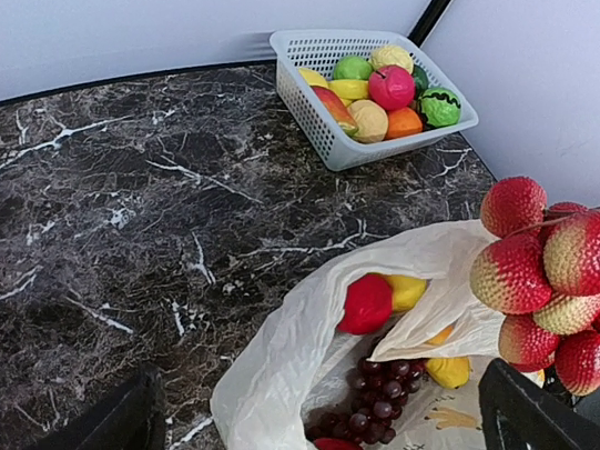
<question>Assuming they are the same real size, which would fill less of this camera's frame, the yellow fruit at pixel (449, 371) or the red fruit at pixel (508, 280)?</question>
<answer>the yellow fruit</answer>
<question>Sliding a ruler held flat across the picture from its top edge downward, which of the yellow fruit at pixel (449, 371) or the red fruit at pixel (508, 280) does the ruler reach first?</question>
<answer>the red fruit</answer>
<question>If the image were displayed upside down on a monitor, which of the red fruit at pixel (508, 280) or the yellow fruit at pixel (449, 371) would a viewer see further up the screen?</question>
<answer>the yellow fruit</answer>
